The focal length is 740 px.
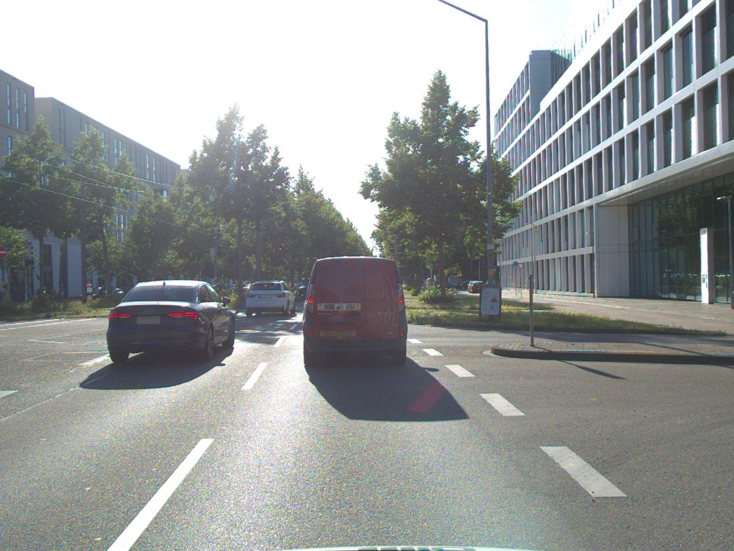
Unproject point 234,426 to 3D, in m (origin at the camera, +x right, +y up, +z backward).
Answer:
(-1.36, -1.47, -7.59)

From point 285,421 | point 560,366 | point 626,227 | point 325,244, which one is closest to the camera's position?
point 285,421

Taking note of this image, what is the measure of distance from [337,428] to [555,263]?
6286cm

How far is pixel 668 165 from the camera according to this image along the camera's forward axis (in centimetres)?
4051

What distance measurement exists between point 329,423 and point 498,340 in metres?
10.0

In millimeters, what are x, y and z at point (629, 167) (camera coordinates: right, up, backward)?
(16542, 6474, -46377)

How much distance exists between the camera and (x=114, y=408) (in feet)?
28.6

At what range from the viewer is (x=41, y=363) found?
44.1 ft

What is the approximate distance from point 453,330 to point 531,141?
61360mm

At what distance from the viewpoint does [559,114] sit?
6532 cm

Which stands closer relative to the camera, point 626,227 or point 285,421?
point 285,421

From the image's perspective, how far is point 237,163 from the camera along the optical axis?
1551 inches

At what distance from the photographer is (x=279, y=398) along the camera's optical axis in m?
9.22

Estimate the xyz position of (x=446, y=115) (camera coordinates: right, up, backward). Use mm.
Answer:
(4242, 8161, -39640)

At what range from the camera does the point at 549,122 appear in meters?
70.5

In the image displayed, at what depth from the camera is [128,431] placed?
733cm

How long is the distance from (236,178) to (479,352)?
3015 cm

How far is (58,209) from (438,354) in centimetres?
3489

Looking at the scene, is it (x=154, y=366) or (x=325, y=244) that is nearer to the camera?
(x=154, y=366)

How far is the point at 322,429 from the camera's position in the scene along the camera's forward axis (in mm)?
7510

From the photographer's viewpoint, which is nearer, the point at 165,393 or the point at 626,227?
the point at 165,393

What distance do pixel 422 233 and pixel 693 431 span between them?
34.4 meters

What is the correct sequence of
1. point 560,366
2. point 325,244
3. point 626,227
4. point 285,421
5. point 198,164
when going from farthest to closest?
1. point 325,244
2. point 626,227
3. point 198,164
4. point 560,366
5. point 285,421
